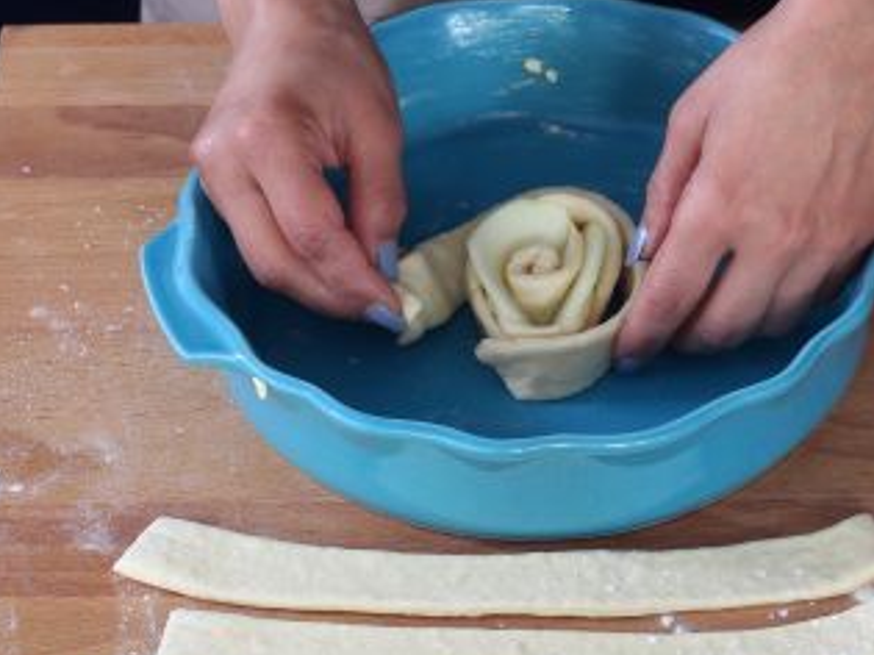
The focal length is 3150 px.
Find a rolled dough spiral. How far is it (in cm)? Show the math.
Pixel: (528, 287)
Edge pixels: (400, 292), (636, 284)
Span in the image = √((636 - 400)² + (292 - 284)²) = 236 px
True span ≈ 9.9 cm
Distance = focal length · true span / span in the image = 3150 · 9.9 / 236 = 132.1 cm
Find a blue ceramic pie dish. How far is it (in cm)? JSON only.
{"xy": [437, 387], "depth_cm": 132.1}
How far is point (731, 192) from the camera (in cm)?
124.2
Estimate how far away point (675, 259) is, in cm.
125.0
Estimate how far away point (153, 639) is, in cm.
126.2
